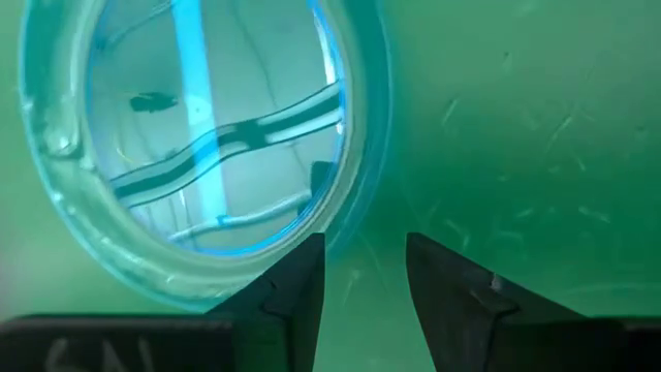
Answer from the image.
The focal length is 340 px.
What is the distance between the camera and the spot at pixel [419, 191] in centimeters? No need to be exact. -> I'd estimate 11 cm.
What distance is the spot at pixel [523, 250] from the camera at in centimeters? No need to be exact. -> Close to 10 cm.
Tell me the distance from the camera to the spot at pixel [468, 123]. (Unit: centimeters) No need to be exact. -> The spot at pixel [468, 123] sits about 10 cm away.
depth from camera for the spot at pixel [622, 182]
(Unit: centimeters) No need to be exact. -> Looks like 9 cm.
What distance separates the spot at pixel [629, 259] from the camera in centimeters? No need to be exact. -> Close to 10 cm.
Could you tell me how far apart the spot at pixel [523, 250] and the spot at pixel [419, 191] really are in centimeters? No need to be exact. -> Estimated: 4 cm.
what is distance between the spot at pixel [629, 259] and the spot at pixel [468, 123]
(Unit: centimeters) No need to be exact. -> That's roughly 6 cm.
